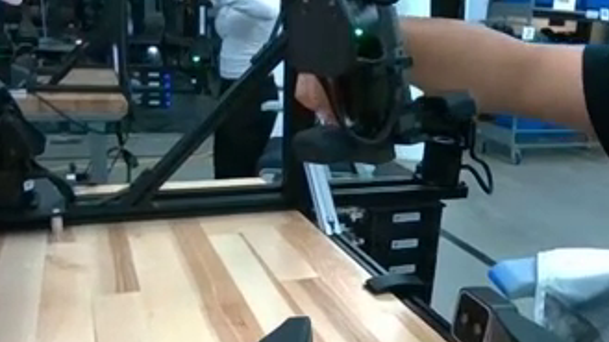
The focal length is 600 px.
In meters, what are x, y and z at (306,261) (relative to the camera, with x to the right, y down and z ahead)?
(0.003, 0.102, 0.668)

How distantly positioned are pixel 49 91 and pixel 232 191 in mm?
1340

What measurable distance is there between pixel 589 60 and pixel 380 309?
0.314 meters

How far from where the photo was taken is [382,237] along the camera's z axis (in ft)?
2.963

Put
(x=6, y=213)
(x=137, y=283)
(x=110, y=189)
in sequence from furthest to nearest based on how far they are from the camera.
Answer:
(x=110, y=189), (x=6, y=213), (x=137, y=283)

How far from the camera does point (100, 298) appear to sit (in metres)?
0.565

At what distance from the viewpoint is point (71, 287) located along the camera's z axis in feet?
1.921

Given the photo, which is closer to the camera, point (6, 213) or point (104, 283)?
point (104, 283)

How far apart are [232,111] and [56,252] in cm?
27.4

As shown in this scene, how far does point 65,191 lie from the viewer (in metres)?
0.780

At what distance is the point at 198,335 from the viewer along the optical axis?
1.635 ft

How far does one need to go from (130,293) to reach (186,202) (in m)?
0.248

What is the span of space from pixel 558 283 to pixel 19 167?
609 mm

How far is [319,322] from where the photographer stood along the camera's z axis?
0.528 meters

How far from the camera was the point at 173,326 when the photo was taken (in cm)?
51.5

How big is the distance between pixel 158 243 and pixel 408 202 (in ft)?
1.263

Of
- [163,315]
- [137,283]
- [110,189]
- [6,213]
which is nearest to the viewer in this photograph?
[163,315]

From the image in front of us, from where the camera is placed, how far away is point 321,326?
1.707 ft

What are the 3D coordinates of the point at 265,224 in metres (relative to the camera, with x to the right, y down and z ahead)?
(-0.049, 0.072, 0.789)

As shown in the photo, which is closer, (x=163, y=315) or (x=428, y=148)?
(x=163, y=315)

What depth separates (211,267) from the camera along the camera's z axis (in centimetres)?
64.3

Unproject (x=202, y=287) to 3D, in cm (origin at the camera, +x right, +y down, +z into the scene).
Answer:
(-10.0, 11.6, 59.4)
